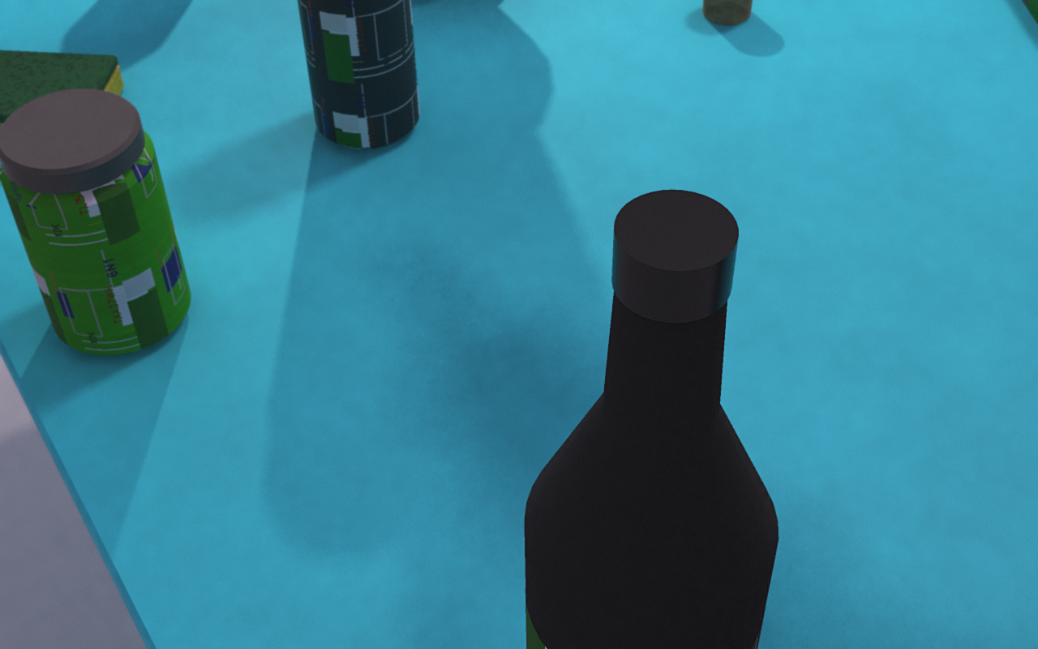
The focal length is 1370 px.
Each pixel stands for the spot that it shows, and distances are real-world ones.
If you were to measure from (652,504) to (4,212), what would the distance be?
568mm

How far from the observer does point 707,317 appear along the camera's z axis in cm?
33.3

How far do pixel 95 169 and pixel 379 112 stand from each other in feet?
0.731

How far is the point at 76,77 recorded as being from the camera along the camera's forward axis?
2.833 ft

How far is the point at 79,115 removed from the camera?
664 millimetres

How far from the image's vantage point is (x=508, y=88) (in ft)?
2.919

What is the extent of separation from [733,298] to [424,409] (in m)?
0.183

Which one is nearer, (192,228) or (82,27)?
(192,228)

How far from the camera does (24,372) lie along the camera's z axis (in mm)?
714

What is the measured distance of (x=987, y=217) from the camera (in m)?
0.791

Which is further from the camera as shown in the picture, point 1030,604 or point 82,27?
point 82,27

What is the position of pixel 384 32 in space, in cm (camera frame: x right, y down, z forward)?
(-7.7, -16.8, 78.7)

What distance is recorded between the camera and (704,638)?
15.36 inches

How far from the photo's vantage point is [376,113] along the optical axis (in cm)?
82.2

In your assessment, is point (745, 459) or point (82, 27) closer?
point (745, 459)

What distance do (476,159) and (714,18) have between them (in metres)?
0.218

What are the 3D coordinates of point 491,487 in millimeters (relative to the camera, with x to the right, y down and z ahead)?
(-13, 78, 655)
